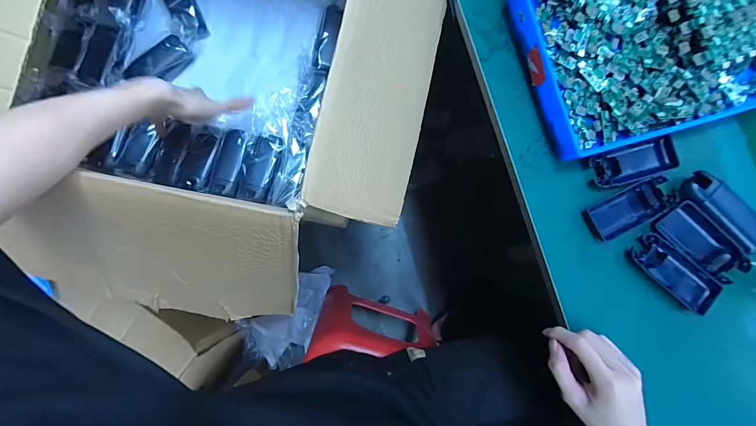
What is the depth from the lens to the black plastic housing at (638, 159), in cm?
38.9
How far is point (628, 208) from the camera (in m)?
0.373
